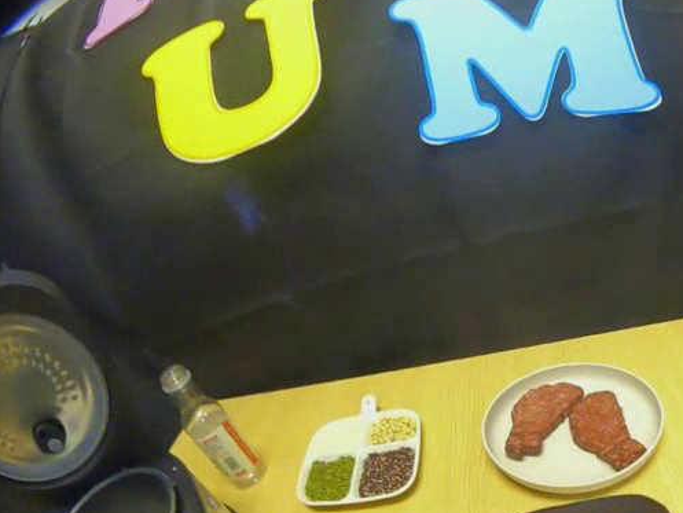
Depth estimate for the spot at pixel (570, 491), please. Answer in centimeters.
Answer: 30.4 centimeters
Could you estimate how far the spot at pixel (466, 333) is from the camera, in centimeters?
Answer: 67.8 centimeters
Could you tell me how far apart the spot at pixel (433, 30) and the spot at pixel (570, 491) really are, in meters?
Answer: 0.683 meters
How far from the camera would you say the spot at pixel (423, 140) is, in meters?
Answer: 0.613 meters
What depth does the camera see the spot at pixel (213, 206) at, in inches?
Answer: 27.7 inches
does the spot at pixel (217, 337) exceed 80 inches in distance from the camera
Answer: Nope
